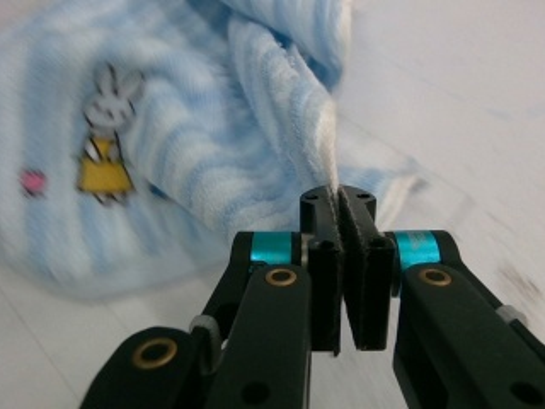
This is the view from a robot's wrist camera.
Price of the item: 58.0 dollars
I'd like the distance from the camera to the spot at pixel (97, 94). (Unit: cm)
18.2
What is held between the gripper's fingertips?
The edge of the cloth
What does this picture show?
A black robot gripper is pinching the edge of a blue and white striped towel decorated with a cartoon rabbit, over a pale surface.
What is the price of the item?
The price of the item is 58.0 dollars.
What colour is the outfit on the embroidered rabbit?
The rabbit's outfit is yellow.
